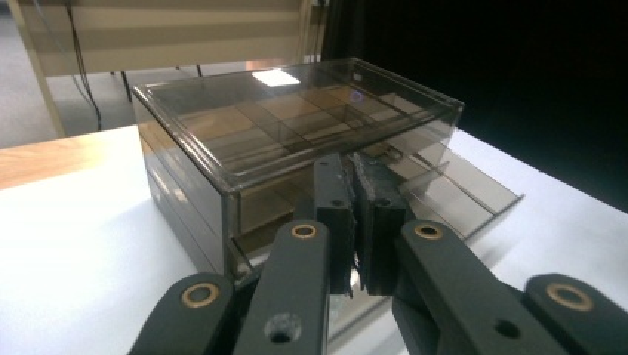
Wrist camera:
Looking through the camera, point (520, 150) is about 90.2 cm away.
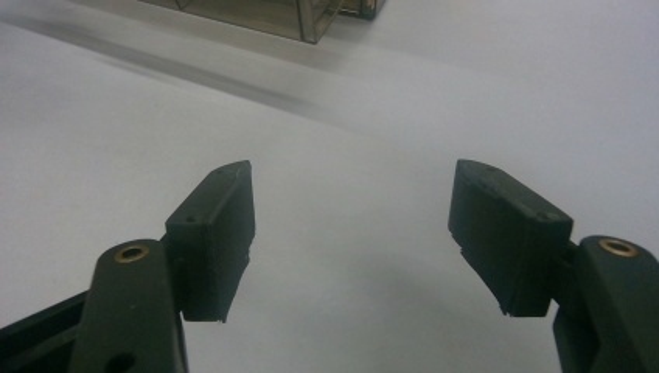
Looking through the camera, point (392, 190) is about 14.9 cm away.
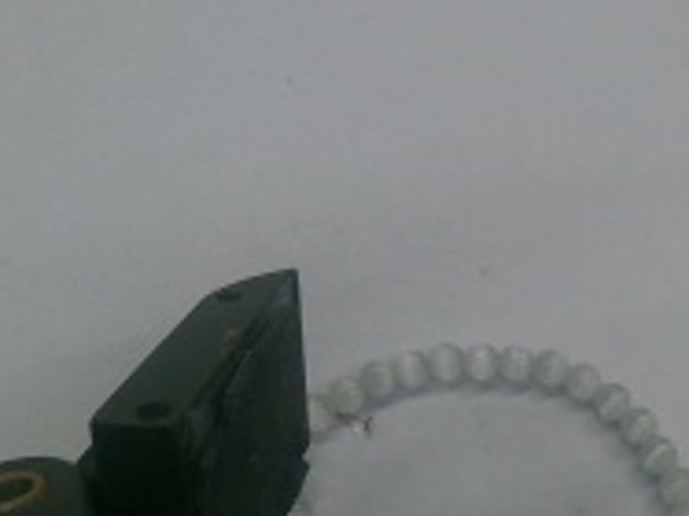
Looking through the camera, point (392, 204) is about 15.9 cm away.
